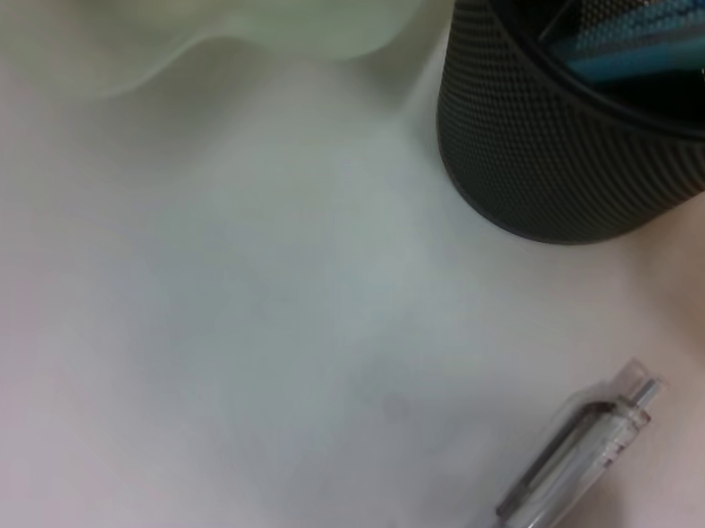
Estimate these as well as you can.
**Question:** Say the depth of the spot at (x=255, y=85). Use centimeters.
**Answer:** around 22.0cm

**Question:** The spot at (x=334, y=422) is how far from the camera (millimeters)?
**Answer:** around 203mm

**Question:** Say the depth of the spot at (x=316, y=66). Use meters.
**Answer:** around 0.220m

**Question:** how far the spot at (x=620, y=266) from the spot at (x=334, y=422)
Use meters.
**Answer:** around 0.097m

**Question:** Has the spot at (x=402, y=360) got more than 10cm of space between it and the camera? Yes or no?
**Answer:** yes

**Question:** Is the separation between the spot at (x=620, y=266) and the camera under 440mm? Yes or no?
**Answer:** yes

